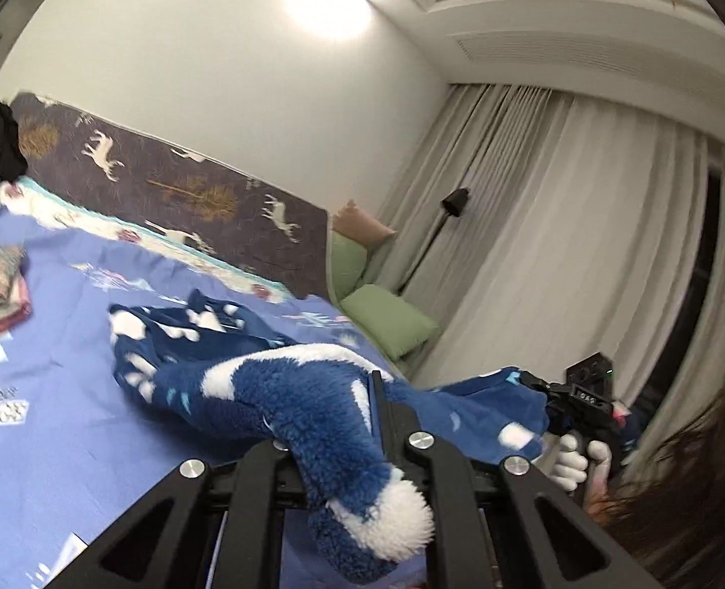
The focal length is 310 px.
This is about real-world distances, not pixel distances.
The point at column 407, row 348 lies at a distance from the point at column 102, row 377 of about 1.37 metres.
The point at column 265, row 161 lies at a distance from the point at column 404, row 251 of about 1.01 metres.
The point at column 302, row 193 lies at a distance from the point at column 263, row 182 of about 0.28 metres.
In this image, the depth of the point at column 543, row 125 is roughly 1.49 metres.
